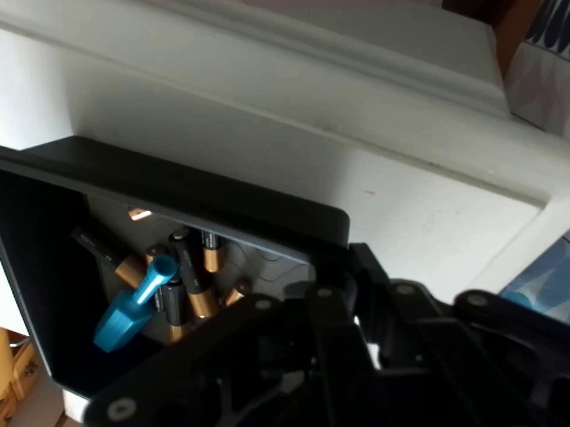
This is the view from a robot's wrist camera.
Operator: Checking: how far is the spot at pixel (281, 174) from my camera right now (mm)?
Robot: 206 millimetres
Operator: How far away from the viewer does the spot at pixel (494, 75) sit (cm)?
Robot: 25.0 centimetres
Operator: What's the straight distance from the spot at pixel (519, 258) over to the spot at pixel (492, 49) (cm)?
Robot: 14.9 centimetres
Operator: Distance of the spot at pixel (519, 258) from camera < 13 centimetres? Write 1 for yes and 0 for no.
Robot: 0
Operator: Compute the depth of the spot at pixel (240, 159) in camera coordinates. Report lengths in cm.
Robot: 20.6 centimetres
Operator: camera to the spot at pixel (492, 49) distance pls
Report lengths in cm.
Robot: 28.8 centimetres
